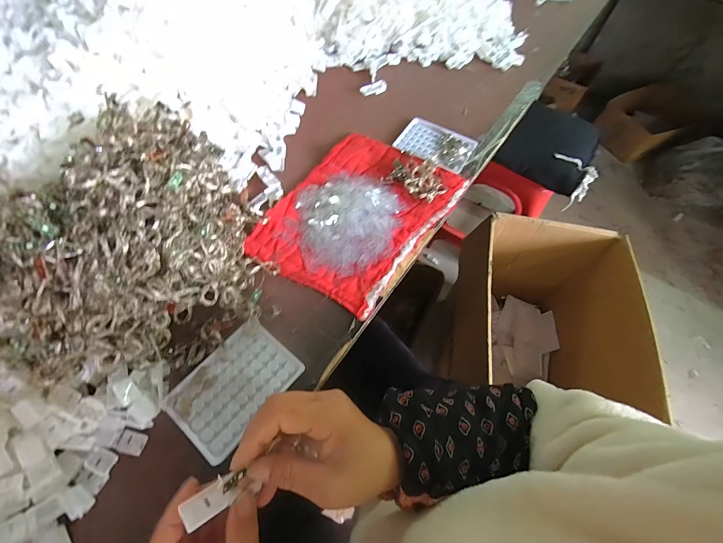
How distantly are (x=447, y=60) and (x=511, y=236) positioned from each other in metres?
0.445

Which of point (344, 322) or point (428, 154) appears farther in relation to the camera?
point (428, 154)

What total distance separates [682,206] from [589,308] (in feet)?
3.700

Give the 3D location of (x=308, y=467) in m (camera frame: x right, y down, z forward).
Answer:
(-0.038, 0.139, 0.228)

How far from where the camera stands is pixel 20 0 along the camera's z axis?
55.8cm

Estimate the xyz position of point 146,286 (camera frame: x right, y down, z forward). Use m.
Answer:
(-0.218, 0.015, 0.325)

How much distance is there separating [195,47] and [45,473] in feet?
1.987

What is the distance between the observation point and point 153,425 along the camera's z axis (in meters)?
0.358

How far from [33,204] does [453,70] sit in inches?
29.86

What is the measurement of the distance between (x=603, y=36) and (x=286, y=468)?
246.1 cm

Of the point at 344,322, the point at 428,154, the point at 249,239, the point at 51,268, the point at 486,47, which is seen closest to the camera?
the point at 51,268

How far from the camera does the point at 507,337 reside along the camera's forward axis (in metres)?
0.998

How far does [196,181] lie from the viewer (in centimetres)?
40.0

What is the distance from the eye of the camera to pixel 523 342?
0.978m

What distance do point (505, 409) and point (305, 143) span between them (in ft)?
1.709

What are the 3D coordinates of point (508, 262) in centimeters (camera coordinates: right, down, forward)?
(46.7, -2.9, 102.5)

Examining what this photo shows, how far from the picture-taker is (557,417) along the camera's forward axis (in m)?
0.295

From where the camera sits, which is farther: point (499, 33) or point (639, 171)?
point (639, 171)

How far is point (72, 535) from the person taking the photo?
0.309 metres

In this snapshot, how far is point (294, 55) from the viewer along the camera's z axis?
67.3 centimetres

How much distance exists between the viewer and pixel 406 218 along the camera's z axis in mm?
497

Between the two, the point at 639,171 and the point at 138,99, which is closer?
the point at 138,99

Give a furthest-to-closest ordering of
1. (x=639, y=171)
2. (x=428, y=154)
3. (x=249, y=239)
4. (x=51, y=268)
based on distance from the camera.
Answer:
1. (x=639, y=171)
2. (x=428, y=154)
3. (x=249, y=239)
4. (x=51, y=268)
